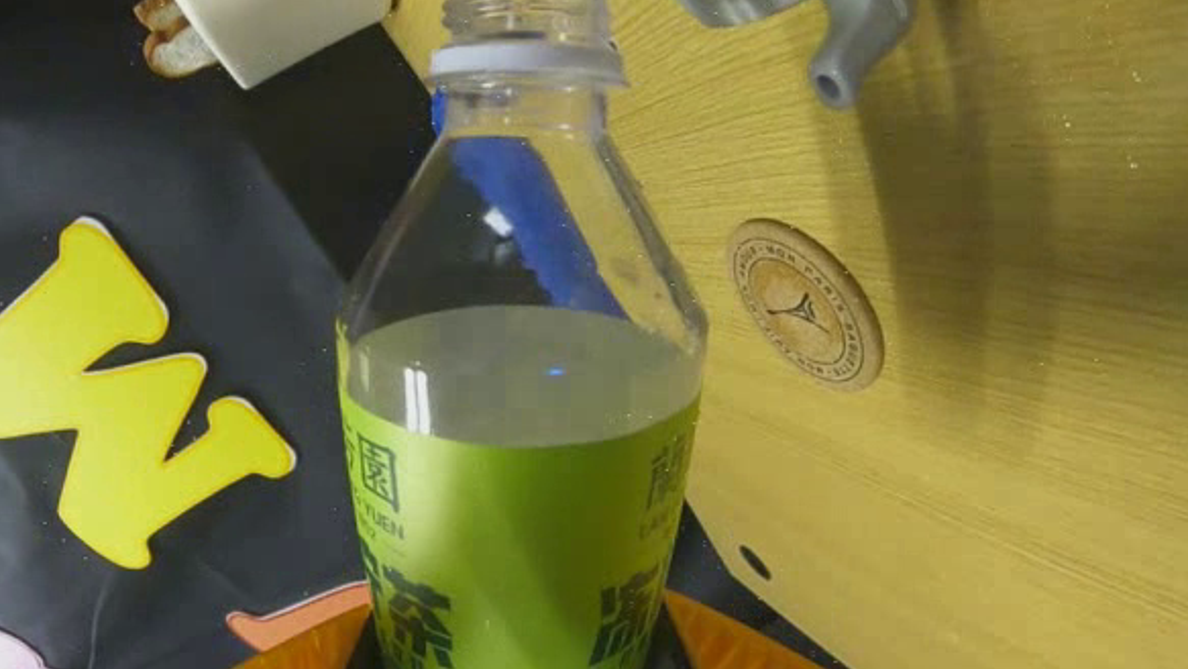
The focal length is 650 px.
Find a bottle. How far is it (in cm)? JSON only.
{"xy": [518, 333], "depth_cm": 8.4}
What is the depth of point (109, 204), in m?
0.490
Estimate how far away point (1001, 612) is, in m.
0.251
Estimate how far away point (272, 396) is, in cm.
56.7
